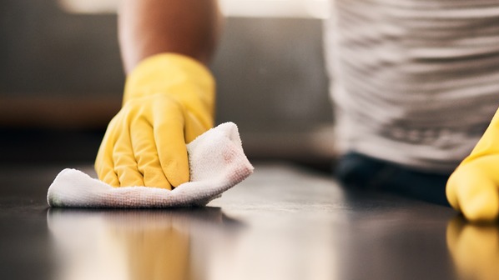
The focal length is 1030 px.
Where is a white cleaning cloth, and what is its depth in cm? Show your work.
Position in the image: (200, 188)
Edge pixels: (50, 203), (247, 158)
Size in the image = sqrt((247 - 50)^2 + (203 - 158)^2) = 202 px
Physical size ≈ 22.2 cm
Depth = focal length * physical size / size in the image = 1030 * 22.2 / 202 = 113.2 cm
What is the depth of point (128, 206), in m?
1.135
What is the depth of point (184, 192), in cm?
113.7
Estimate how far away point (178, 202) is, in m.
1.142
